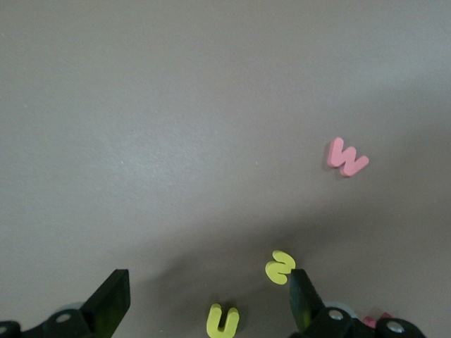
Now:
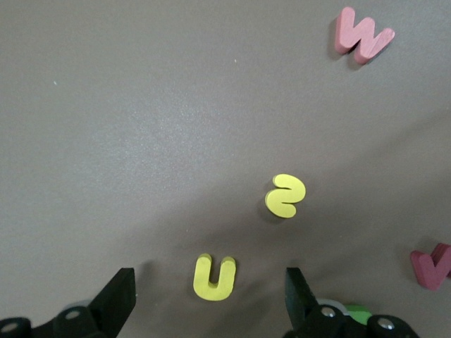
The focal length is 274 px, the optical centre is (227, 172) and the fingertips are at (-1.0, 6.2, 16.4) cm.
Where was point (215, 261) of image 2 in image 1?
[223, 310]
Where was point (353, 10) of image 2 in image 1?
[342, 140]
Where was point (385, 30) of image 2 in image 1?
[363, 157]
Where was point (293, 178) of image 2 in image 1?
[287, 255]
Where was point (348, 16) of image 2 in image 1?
[338, 143]
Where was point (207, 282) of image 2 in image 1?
[217, 326]
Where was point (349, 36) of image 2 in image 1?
[337, 158]
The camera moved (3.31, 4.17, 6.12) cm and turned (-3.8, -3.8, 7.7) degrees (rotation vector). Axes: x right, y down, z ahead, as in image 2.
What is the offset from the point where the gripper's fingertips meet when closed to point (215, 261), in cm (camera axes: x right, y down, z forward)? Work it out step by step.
Same point in image 1: (223, 310)
Lens distortion: small
Without the rotation = (223, 310) rotated by (3.8, 3.8, -7.7) degrees = (258, 287)
Shift in x = 258 - 215 = 43 px
Pixels from centre = 258 - 227 = 31 px
Depth = (focal length * move right - pixels from centre * move ahead) / shift = (274 * 3.31 - 31 * 6.12) / 43 = (906.94 - 189.72) / 43 = 717.22 / 43 = 16.7 cm
Right of the camera = (x - centre x) * depth / focal length = (215 - 227) * 16.7 / 274 = -0.7 cm
Down from the camera = (y - centre y) * depth / focal length = (261 - 172) * 16.7 / 274 = 5.4 cm
Offset = (right, down, depth) - fingertips = (-0.7, 5.4, 16.7) - (-1.0, 6.2, 16.4) = (0.3, -0.8, 0.3) cm
Between the fingers? yes
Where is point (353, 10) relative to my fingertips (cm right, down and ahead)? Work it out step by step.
Same point in image 1: (342, 140)
Lens distortion: small
Without the rotation = (342, 140) rotated by (3.8, 3.8, -7.7) degrees = (359, 103)
Shift in y = 103 - 10 = 93 px
Pixels from centre = 103 - 172 = -69 px
Depth = (focal length * move down - pixels from centre * move ahead) / shift = (274 * 4.17 - (-69) * 6.12) / 93 = (1142.58 - (-422.28)) / 93 = 1564.86 / 93 = 16.8 cm
Right of the camera = (x - centre x) * depth / focal length = (353 - 227) * 16.8 / 274 = 7.7 cm
Down from the camera = (y - centre y) * depth / focal length = (10 - 172) * 16.8 / 274 = -9.9 cm
Offset = (right, down, depth) - fingertips = (7.7, -9.9, 16.8) - (-1.0, 6.2, 16.4) = (8.7, -16.1, 0.4) cm
Between the fingers? no
